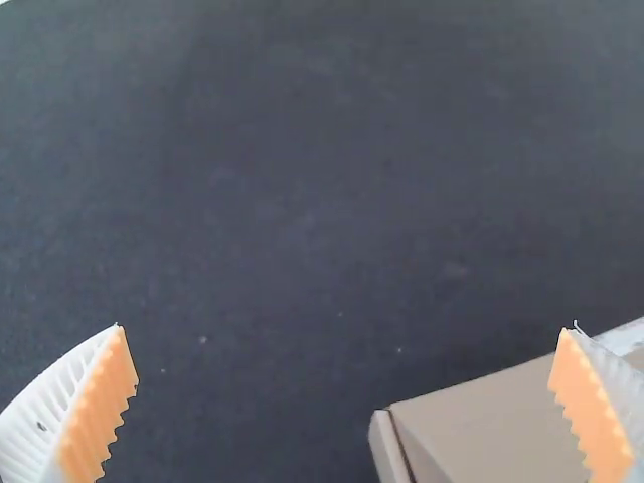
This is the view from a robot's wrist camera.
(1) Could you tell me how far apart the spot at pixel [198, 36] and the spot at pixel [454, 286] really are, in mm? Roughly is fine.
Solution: around 367 millimetres
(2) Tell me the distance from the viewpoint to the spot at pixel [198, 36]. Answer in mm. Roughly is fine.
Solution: around 525 millimetres
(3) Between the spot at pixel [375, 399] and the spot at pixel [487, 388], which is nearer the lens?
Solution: the spot at pixel [487, 388]
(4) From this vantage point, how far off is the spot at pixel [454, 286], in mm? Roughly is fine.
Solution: around 388 millimetres
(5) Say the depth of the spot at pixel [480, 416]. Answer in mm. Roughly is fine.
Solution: around 250 millimetres
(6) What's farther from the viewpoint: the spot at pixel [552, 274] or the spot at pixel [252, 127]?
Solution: the spot at pixel [252, 127]
